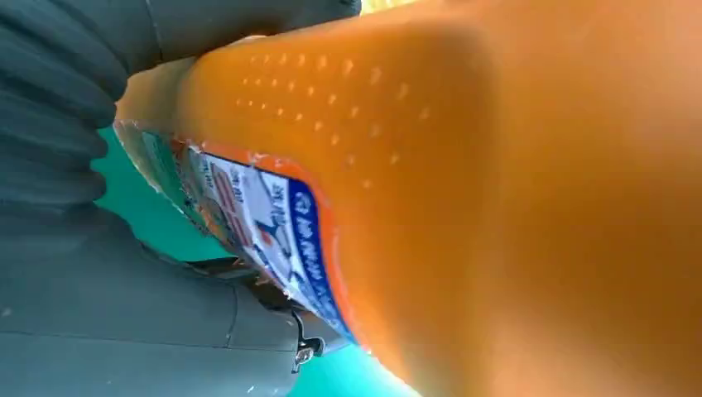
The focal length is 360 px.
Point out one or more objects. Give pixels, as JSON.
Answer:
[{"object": "label", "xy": [257, 224]}]

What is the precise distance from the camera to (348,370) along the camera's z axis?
0.390m
